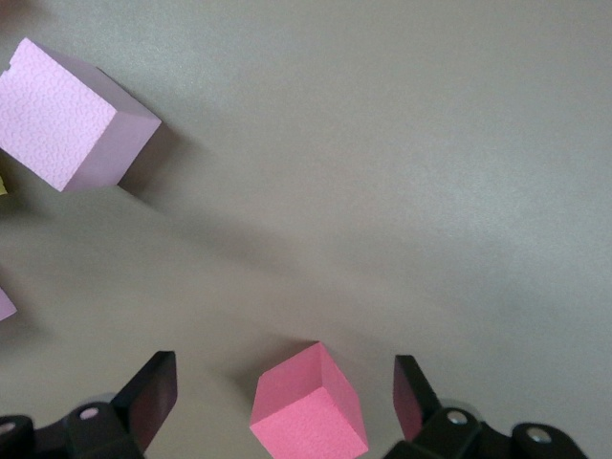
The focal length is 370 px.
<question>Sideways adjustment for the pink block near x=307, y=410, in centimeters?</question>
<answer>1 cm to the right</answer>
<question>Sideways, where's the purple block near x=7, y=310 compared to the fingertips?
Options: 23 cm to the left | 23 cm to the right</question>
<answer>23 cm to the left</answer>
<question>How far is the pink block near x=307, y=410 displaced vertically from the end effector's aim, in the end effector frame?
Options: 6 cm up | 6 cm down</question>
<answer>6 cm down</answer>
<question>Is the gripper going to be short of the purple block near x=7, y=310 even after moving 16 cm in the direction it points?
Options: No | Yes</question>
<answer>No</answer>
